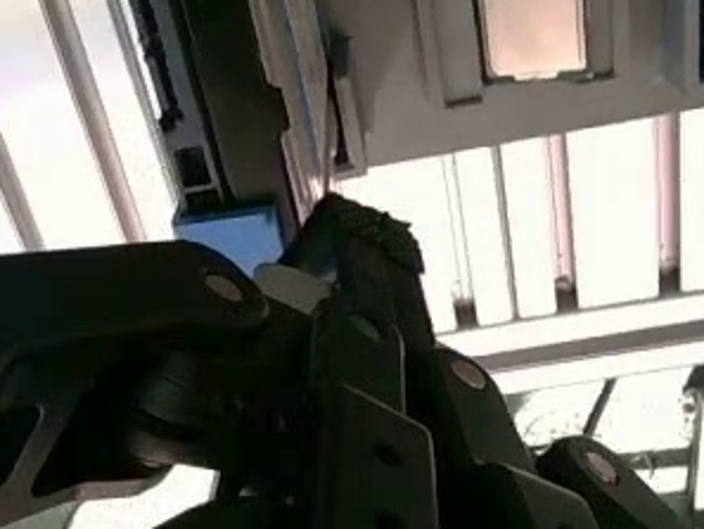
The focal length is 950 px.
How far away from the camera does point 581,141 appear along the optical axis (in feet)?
1.134

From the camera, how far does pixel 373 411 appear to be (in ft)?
0.324

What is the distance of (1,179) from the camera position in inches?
13.68

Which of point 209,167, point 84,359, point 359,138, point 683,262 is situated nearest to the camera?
point 84,359

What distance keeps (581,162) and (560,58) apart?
5.2 centimetres

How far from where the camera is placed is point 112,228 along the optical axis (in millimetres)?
359

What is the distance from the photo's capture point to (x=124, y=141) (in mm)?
341

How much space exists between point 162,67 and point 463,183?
0.197 meters

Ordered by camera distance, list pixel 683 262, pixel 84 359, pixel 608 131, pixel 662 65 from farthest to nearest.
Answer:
1. pixel 683 262
2. pixel 608 131
3. pixel 662 65
4. pixel 84 359

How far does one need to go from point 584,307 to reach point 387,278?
25.3 centimetres

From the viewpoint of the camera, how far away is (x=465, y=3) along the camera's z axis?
30.3 cm

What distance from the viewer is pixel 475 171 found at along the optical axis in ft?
1.148

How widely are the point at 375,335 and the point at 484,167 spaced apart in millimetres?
236

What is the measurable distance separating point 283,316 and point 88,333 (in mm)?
34

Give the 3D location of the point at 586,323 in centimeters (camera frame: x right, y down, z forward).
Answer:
(9.4, 2.4, 38.3)

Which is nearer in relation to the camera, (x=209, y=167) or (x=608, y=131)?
(x=209, y=167)

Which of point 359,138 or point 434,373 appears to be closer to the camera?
point 434,373

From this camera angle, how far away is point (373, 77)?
32.1 centimetres

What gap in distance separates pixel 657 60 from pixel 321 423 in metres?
0.261

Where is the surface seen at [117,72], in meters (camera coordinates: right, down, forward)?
(-0.082, -0.067, 0.329)

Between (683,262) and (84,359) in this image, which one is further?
(683,262)

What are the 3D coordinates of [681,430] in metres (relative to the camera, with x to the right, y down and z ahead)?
(0.508, 0.258, 1.474)

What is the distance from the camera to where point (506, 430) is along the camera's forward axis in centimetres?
12.1
